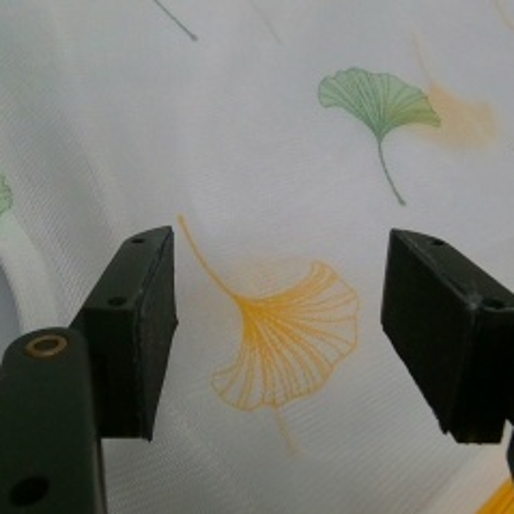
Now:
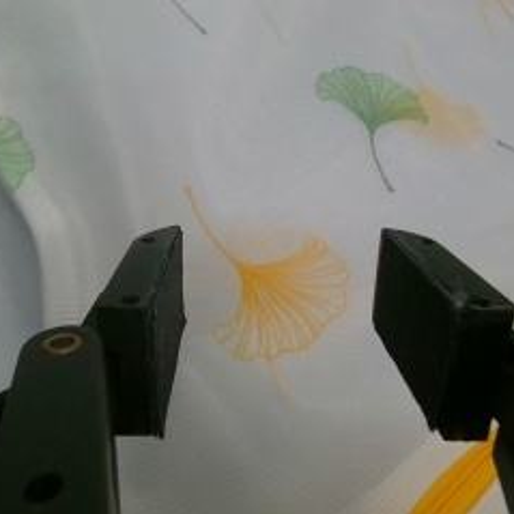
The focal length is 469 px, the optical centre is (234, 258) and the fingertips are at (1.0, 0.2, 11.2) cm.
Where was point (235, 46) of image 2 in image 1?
[229, 52]
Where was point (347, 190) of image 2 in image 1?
[355, 206]
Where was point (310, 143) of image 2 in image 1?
[313, 155]
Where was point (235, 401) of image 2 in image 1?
[238, 457]
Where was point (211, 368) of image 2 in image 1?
[209, 424]
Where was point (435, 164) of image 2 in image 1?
[449, 171]
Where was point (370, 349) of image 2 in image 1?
[388, 387]
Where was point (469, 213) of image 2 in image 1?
[488, 224]
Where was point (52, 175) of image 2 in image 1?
[30, 205]
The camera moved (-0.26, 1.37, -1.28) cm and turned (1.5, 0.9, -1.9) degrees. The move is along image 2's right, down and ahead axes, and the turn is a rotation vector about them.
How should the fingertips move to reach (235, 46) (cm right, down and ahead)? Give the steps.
Same point in image 1: (229, 52)
Lens distortion: small
Corrected for the turn = (229, 52) rotated by (-1.5, -0.9, 1.9) degrees = (228, 66)
Parallax in y = 66 - 46 = 20 px
Pixels from centre = 66 - 258 = -192 px
Depth = (focal length * move down - pixels from centre * move ahead) / parallax = (469 * 1.37 - (-192) * (-1.28)) / 20 = (642.53 - 245.76) / 20 = 396.77 / 20 = 19.8 cm
Right of the camera = (x - centre x) * depth / focal length = (235 - 234) * 19.8 / 469 = 0.0 cm
Down from the camera = (y - centre y) * depth / focal length = (46 - 258) * 19.8 / 469 = -9.0 cm
From the fingertips = (right, down, depth) - fingertips = (0.0, -9.0, 19.8) - (1.0, 0.2, 11.2) = (-1.0, -9.2, 8.6) cm
Would closing now pinch that exact spot? no
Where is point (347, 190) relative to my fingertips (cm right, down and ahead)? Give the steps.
Same point in image 1: (355, 206)
Lens distortion: small
Corrected for the turn = (355, 206) rotated by (-1.5, -0.9, 1.9) degrees = (348, 222)
Parallax in y = 222 - 190 = 32 px
Pixels from centre = 222 - 258 = -36 px
Depth = (focal length * move down - pixels from centre * move ahead) / parallax = (469 * 1.37 - (-36) * (-1.28)) / 32 = (642.53 - 46.08) / 32 = 596.45 / 32 = 18.6 cm
Right of the camera = (x - centre x) * depth / focal length = (347 - 234) * 18.6 / 469 = 4.5 cm
Down from the camera = (y - centre y) * depth / focal length = (190 - 258) * 18.6 / 469 = -2.7 cm
From the fingertips = (right, down, depth) - fingertips = (4.5, -2.7, 18.6) - (1.0, 0.2, 11.2) = (3.5, -2.9, 7.4) cm
Would closing now pinch that exact spot? no
